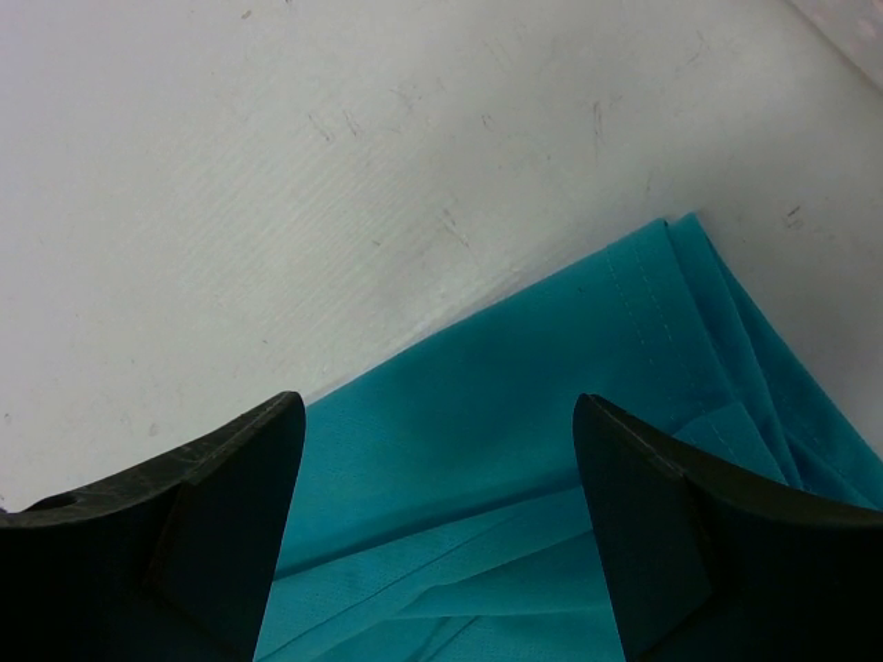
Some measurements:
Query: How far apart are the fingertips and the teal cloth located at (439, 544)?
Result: 6.0 centimetres.
